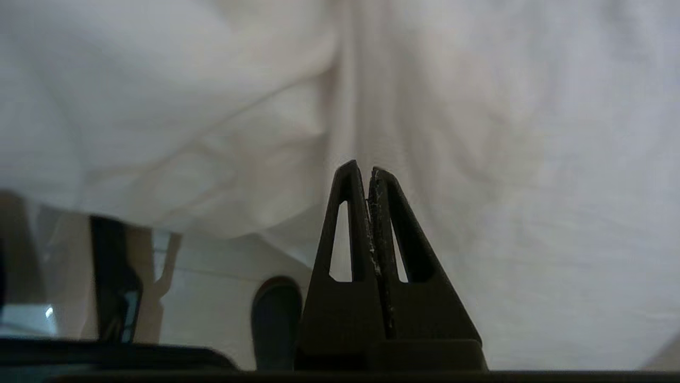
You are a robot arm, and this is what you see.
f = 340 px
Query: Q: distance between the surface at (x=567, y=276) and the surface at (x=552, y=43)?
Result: 4.8in
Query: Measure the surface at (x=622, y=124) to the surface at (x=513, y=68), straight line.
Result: 2.7in
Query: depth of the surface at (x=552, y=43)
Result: 5.8in
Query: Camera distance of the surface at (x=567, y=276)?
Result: 7.3in
